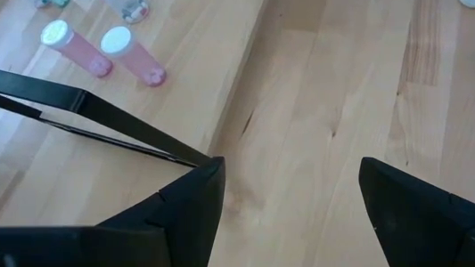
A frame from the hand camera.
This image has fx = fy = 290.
What distance separates the black frame rail at pixel (x=61, y=96) from the camera? Give it in centimeters. -> 12.8
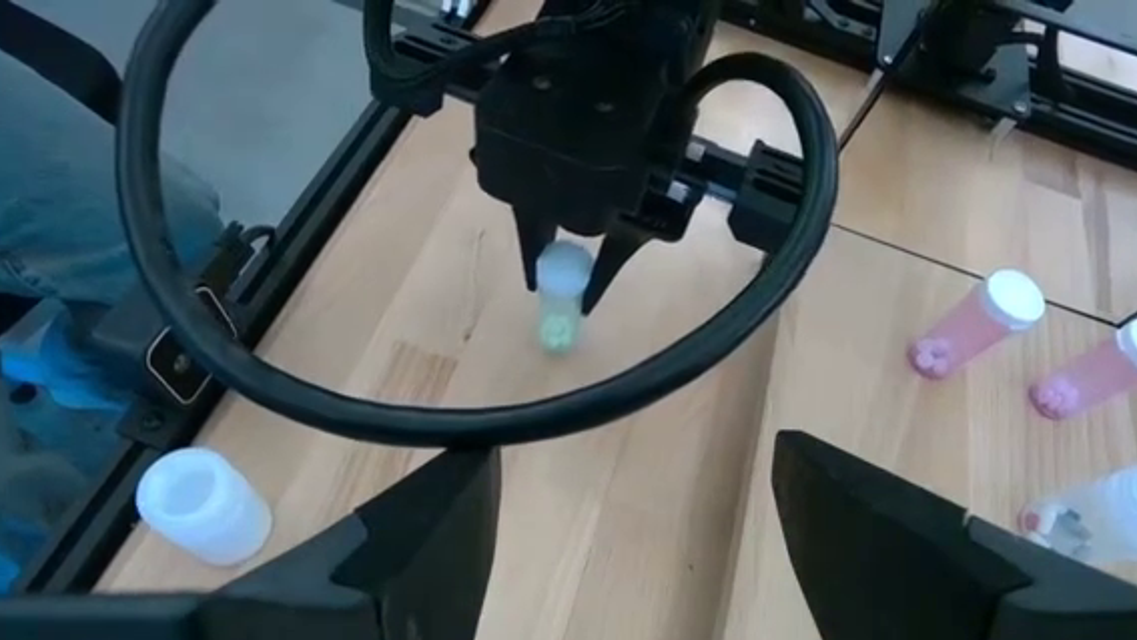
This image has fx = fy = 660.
What distance separates the tiny pink bottle at pixel (x=999, y=309) from the camera? Give it in centimeters. -> 28.1
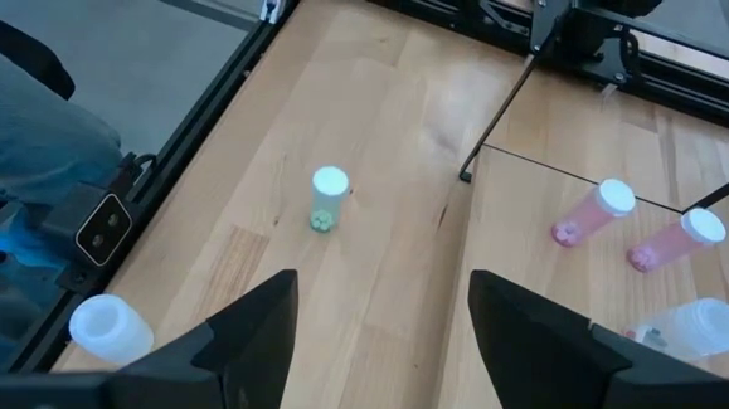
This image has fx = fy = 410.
What distance separates the white cap at pixel (x=700, y=224) from the camera? Give it in centimeters. -> 28.6
